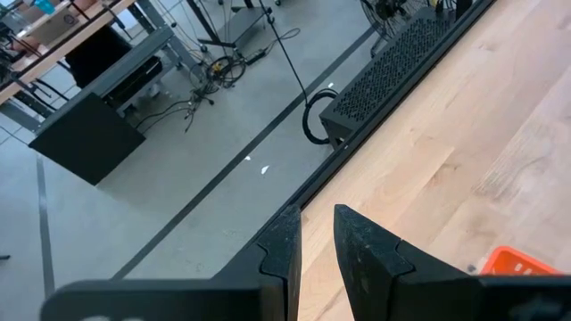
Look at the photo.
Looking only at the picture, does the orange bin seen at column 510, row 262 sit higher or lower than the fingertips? Lower.
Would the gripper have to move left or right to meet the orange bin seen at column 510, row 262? Right.
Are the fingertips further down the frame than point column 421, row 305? No.
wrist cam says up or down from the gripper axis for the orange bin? Down.
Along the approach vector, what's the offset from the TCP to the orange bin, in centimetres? 11.2 cm.
